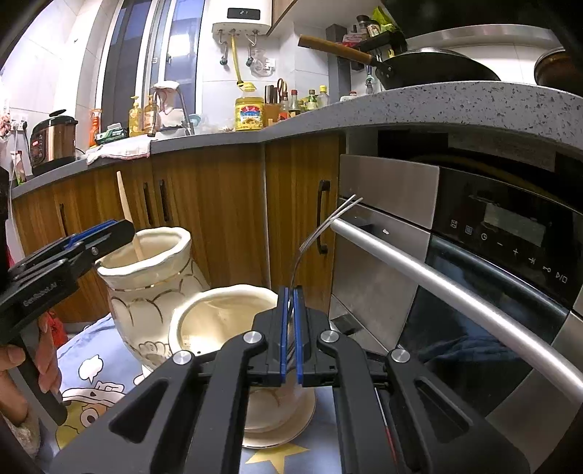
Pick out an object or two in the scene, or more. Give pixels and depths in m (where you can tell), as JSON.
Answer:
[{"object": "shorter jar", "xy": [226, 321], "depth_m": 0.150}, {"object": "taller jar", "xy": [149, 288], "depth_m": 0.122}, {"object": "metal fork", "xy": [313, 237]}, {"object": "wooden utensil handle", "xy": [129, 218]}, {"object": "long bar handle", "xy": [437, 277], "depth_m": 0.176}]

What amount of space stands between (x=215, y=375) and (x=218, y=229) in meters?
0.795

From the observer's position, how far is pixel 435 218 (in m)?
0.213

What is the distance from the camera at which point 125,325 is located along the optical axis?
0.119 metres

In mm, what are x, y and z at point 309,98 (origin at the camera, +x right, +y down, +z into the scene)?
(104, -716, 977)

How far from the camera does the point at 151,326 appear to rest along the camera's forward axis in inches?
4.79

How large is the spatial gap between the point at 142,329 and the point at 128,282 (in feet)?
0.115

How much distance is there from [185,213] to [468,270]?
2.636 ft

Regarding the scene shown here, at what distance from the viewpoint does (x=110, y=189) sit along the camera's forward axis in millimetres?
591

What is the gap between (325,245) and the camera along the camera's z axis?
0.459m

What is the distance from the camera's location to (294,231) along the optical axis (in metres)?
0.612

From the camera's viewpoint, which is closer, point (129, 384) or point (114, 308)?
point (114, 308)

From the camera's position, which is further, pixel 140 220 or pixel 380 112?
pixel 140 220

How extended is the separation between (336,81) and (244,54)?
589 mm

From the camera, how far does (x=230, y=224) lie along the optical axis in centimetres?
82.3

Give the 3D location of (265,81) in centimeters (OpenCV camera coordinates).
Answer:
(-14.2, -96.2, 112.3)

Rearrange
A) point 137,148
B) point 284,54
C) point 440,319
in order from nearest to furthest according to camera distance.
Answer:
point 440,319, point 137,148, point 284,54

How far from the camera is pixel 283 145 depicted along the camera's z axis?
1.948ft
